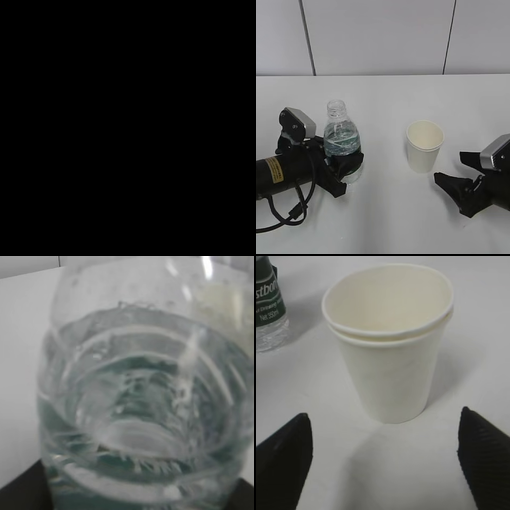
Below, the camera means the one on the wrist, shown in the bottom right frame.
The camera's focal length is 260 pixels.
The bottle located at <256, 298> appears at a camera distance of 8.9 inches.
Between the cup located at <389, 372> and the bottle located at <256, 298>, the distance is 6.0 inches.
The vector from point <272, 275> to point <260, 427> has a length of 5.2 inches.
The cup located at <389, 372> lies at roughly 5.8 inches from the camera.
